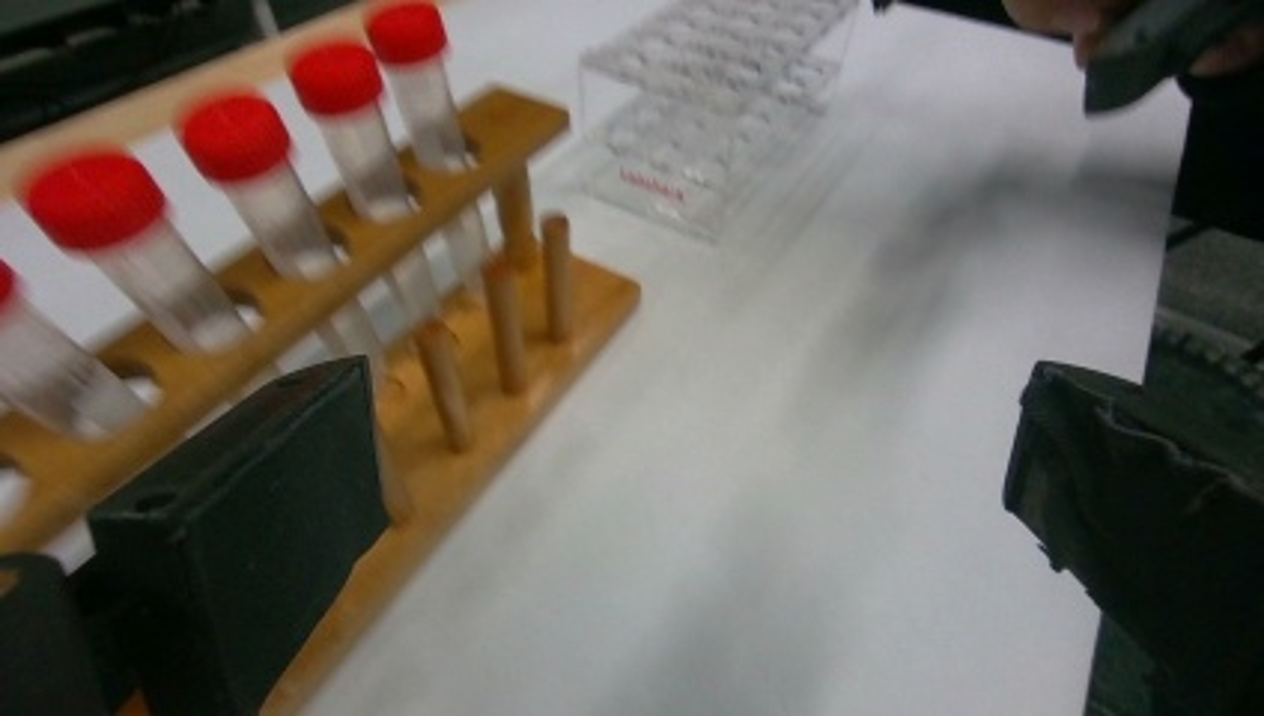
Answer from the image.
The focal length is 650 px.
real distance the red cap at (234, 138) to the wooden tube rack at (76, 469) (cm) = 8
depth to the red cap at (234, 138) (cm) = 14
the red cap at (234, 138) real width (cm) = 2
